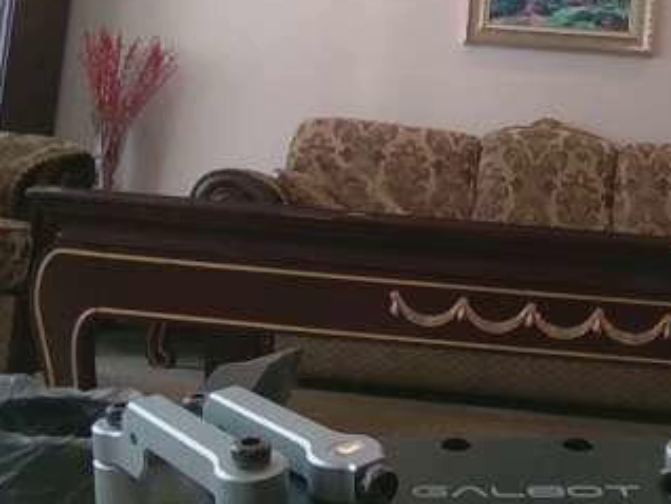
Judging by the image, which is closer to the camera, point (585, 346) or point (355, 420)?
point (585, 346)

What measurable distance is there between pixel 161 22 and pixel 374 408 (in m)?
2.168

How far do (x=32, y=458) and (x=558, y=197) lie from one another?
254.7 cm

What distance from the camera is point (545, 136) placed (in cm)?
312.3

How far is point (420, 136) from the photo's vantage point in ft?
10.497

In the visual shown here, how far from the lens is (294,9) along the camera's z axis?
3594 millimetres

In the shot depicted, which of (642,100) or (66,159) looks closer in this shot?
(66,159)

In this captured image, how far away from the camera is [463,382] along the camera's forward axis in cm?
248.7

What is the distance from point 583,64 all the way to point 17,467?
9.935ft

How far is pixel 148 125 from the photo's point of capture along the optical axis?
3.724 m

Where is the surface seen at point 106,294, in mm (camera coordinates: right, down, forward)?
(-375, 67, 1452)

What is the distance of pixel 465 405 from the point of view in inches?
96.55

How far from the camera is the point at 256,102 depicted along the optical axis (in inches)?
142.64

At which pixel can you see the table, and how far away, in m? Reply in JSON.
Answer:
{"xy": [532, 287], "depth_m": 1.299}

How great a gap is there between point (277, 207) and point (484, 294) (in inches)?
14.42

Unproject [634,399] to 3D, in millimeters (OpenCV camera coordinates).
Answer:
(873, 436, 2368)

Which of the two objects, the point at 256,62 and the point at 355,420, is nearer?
the point at 355,420

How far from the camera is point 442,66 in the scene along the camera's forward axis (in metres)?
3.450
